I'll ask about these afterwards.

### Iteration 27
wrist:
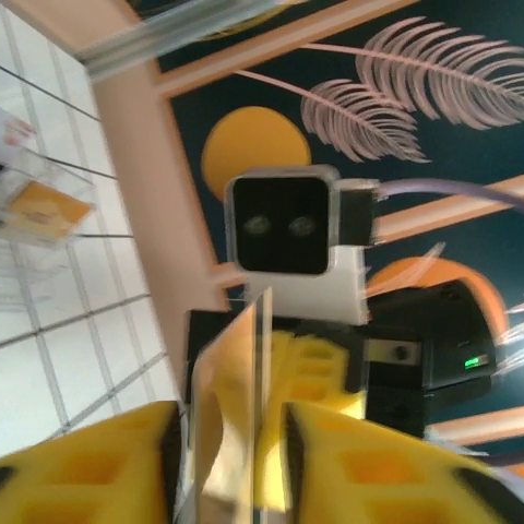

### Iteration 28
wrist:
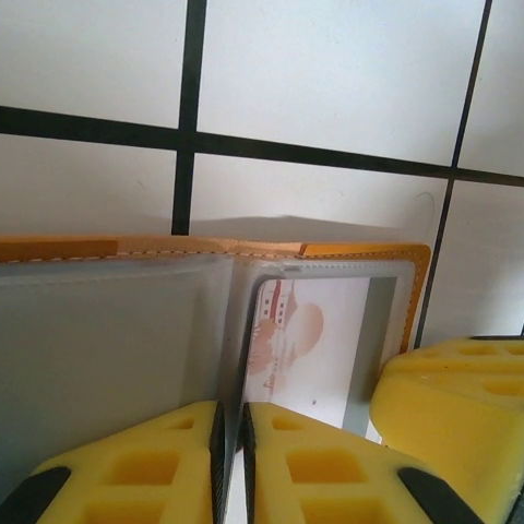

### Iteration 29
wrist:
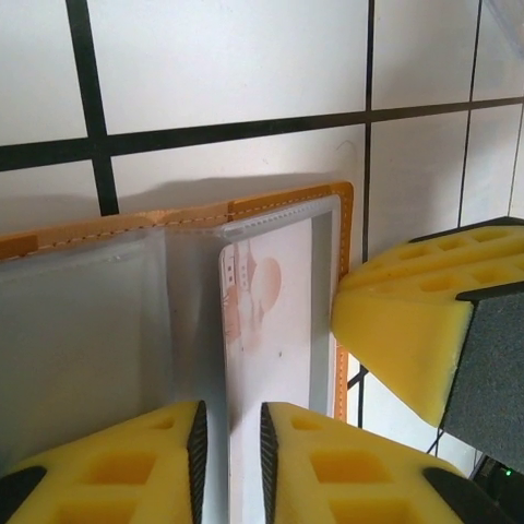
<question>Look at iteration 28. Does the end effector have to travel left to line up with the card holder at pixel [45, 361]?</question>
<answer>yep</answer>
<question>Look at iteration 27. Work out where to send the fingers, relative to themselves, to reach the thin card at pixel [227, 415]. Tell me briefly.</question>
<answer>Should be 0.1 cm left, 1.0 cm up and 0.8 cm back.</answer>
